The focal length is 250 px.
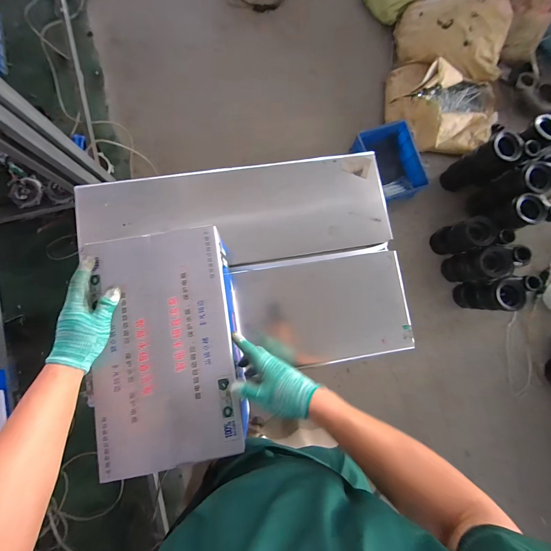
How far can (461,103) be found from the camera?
1440 mm

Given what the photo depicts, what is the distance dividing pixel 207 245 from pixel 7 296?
138.2 centimetres

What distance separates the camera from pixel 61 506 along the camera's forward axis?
3.614 ft

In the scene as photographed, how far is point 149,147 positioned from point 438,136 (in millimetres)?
1590

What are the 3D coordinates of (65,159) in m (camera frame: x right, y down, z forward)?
(-0.765, -0.422, 0.922)

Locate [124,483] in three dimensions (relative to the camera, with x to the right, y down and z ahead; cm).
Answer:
(-71.5, 98.3, 119.8)

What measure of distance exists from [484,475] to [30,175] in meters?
2.612

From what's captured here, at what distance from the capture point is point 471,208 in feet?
4.391

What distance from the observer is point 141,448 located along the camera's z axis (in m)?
0.410

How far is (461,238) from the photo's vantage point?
1.253 m

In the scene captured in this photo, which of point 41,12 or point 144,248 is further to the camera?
point 41,12

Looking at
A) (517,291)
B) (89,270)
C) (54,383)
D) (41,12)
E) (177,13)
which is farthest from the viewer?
(177,13)

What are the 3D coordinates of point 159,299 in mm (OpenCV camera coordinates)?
(-201, 42, 440)

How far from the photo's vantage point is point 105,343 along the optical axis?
0.417 m

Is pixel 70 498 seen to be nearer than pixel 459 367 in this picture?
Yes

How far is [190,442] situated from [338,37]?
6.796ft

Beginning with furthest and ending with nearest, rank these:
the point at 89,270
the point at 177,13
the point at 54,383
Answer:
1. the point at 177,13
2. the point at 89,270
3. the point at 54,383

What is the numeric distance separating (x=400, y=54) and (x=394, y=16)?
0.239 m

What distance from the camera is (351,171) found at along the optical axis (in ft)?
2.226

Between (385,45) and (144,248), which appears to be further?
(385,45)

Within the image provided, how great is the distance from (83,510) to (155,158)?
67.43 inches

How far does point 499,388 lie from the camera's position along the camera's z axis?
4.415 feet

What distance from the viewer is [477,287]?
1.244m
